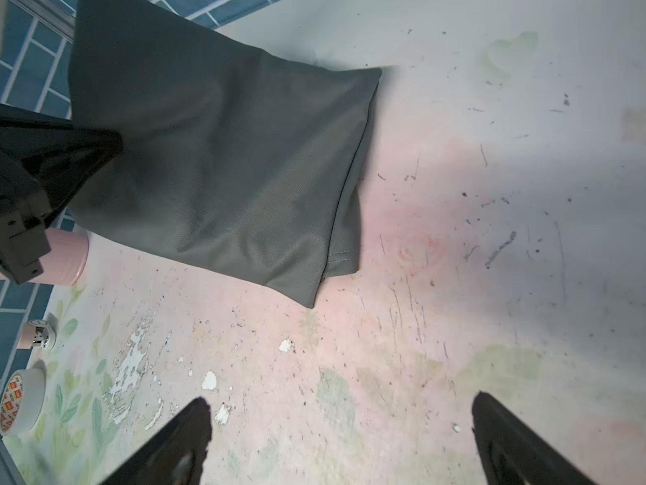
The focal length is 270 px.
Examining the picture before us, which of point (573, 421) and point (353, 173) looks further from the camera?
point (353, 173)

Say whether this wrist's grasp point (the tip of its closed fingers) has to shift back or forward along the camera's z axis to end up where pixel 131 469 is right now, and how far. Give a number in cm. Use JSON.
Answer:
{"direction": "back", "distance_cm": 2.7}

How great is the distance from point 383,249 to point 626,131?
166 millimetres

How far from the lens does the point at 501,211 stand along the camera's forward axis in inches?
7.27

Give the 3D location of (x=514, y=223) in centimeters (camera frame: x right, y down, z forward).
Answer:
(13.0, -1.2, 17.9)

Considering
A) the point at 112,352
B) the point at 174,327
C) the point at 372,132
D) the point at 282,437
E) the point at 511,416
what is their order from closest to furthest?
the point at 511,416
the point at 282,437
the point at 372,132
the point at 174,327
the point at 112,352

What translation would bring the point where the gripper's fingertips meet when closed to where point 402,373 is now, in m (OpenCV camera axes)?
(0.054, 0.035, 0.099)

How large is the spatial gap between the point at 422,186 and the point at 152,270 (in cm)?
36.5

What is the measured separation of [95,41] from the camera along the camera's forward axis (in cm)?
18.5

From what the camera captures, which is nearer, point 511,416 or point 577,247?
point 511,416

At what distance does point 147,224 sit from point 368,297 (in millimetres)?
184

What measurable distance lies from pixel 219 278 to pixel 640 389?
33.8cm

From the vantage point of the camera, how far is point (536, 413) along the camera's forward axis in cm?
14.9

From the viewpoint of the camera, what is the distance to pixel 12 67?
0.528 meters

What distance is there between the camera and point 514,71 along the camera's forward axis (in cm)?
20.4

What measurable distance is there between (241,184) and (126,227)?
0.305ft

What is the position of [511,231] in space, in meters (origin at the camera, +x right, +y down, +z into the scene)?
(0.128, -0.007, 0.179)

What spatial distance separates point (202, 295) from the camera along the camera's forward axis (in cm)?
32.2

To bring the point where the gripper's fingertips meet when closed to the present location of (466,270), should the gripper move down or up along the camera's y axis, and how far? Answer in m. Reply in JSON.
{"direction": "up", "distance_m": 0.035}

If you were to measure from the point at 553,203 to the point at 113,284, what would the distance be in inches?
21.42

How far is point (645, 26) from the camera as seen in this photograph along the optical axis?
17.0 centimetres

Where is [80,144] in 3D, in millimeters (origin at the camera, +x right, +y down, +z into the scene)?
(-147, -56, 177)

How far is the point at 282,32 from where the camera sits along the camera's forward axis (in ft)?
1.207

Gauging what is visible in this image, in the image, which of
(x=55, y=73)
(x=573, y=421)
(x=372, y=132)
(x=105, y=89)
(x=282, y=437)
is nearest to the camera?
(x=573, y=421)

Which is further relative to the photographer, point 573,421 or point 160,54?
point 160,54

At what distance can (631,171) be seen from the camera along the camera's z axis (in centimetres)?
15.5

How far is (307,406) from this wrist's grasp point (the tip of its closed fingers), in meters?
0.150
